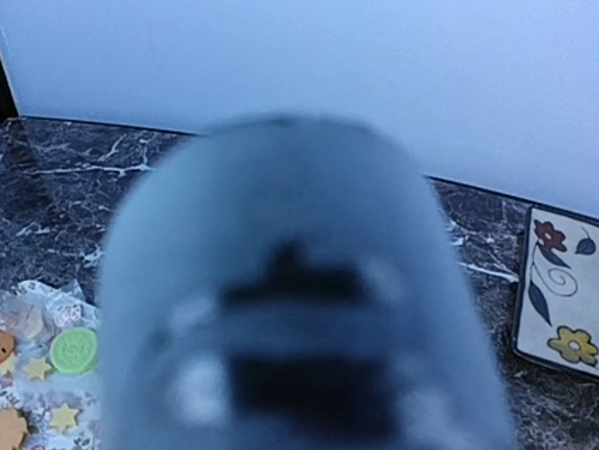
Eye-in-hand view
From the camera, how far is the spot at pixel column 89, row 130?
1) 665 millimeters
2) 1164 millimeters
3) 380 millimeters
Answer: 1)
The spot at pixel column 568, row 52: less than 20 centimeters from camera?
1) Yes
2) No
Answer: 2)
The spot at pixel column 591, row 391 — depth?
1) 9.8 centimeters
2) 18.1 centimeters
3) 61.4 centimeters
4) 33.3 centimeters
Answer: 4)
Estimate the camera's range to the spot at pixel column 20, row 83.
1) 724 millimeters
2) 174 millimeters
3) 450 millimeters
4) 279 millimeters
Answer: 1)
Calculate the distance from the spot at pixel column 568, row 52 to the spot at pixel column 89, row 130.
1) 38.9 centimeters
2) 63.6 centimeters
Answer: 2)
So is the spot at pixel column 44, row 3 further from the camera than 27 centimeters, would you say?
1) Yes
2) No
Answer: 1)
